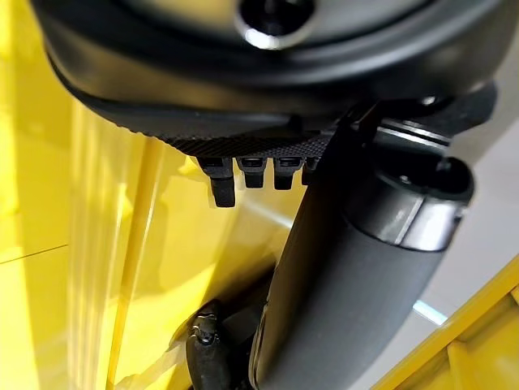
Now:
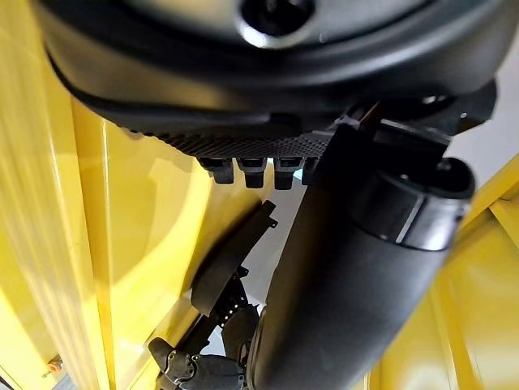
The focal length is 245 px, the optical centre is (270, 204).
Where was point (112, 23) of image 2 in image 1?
on the gripper
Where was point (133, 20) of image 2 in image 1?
on the gripper
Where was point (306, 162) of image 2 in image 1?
on the gripper
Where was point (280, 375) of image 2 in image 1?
on the gripper
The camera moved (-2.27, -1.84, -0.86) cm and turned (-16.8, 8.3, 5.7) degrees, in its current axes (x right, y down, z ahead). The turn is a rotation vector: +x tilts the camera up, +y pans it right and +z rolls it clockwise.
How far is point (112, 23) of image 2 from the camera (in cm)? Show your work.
Match in image 1: it moves with the camera, so can't triangulate
Depth by eye ≈ 4.3 cm
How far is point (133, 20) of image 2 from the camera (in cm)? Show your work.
Match in image 1: it moves with the camera, so can't triangulate
Depth by eye ≈ 4.2 cm
